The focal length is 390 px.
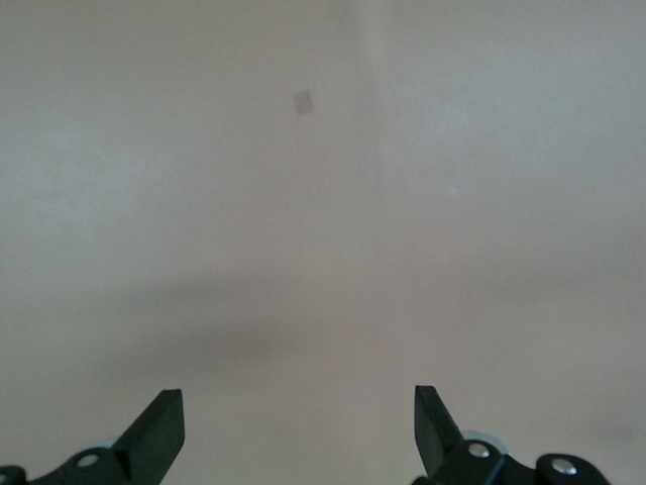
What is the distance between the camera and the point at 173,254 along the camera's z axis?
0.571 m

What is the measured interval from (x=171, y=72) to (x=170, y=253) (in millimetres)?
252

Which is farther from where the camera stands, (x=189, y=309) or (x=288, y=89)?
(x=189, y=309)

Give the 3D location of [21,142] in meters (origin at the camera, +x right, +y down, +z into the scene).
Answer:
(-0.429, -0.146, 0.546)

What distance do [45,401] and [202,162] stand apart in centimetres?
44.9

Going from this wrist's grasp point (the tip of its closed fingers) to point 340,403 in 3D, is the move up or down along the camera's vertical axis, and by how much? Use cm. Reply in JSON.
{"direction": "down", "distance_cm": 18.1}

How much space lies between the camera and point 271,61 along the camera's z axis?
529 millimetres

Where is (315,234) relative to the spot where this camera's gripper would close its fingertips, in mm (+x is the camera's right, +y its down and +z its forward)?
(-5, -79, 401)

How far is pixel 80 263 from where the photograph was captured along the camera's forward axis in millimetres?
573

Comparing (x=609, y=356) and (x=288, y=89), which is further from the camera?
(x=609, y=356)

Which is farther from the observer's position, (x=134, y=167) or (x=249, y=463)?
(x=249, y=463)

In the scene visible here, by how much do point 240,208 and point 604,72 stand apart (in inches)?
21.05

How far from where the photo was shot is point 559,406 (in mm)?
605

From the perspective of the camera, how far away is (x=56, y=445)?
616 millimetres

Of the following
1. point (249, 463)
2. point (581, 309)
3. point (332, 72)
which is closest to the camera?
point (332, 72)

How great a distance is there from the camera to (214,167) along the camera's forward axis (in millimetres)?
552

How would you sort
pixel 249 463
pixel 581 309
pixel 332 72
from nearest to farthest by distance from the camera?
pixel 332 72
pixel 581 309
pixel 249 463

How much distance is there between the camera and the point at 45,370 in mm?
598

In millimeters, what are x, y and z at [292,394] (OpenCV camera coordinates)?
(-52, 228, 603)

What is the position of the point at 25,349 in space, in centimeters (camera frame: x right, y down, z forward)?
(-45.9, 15.6, 59.2)

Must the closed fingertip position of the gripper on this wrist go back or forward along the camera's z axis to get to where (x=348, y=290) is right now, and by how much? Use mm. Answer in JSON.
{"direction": "forward", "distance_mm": 413}

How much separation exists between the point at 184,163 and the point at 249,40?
18.9 cm

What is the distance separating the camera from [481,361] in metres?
0.593

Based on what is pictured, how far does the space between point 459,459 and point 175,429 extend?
10.1 centimetres

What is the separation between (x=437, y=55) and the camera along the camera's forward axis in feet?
1.728

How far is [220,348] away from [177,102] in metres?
0.360

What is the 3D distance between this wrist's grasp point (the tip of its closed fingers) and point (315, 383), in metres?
0.460
